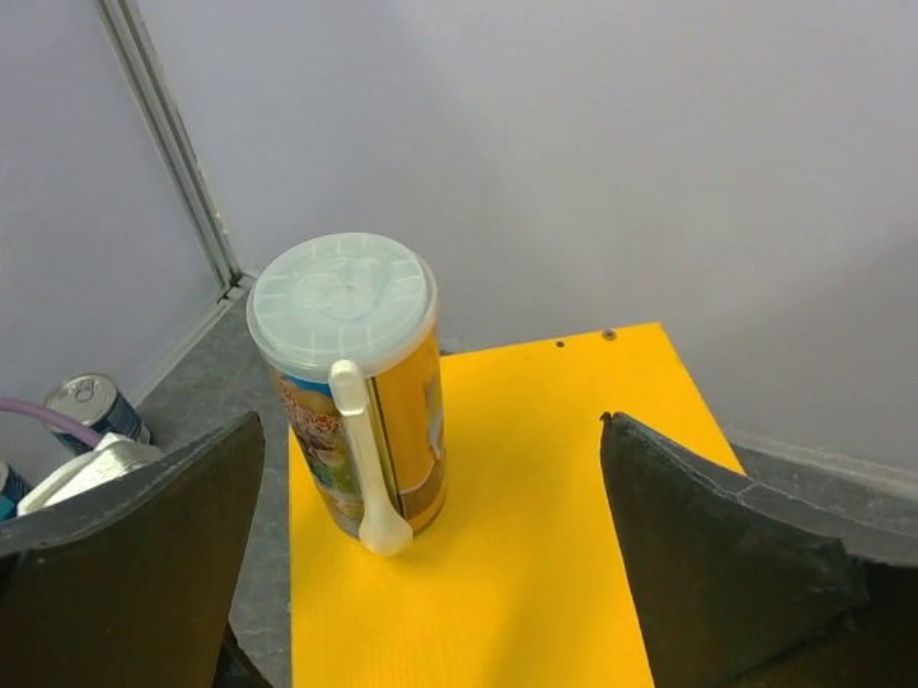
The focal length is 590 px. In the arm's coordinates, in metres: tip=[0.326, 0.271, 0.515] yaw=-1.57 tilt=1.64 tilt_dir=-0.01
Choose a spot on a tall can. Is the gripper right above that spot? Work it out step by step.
Tall can: pixel (351, 295)
Where the gripper would land: (453, 636)
Gap right in the image ≈ -0.028 m
Gap up in the image ≈ 0.065 m
Image right, in the arm's axes = (cos(yaw), sin(yaw)) = (cos(-1.57), sin(-1.57)) = (0.001, -1.000)
Image up, in the arm's axes = (-sin(yaw), cos(yaw)) = (1.000, 0.001)
Move = gap right × image right + gap up × image up = -0.028 × (0.001, -1.000) + 0.065 × (1.000, 0.001) = (0.065, 0.028) m
New position = tip + move = (0.326, 0.271) + (0.065, 0.028) = (0.391, 0.299) m
Distance to move = √(0.065² + 0.028²) = 0.071 m
Lined up (within 0.02 m)? 0.071 ≥ 0.02, so no
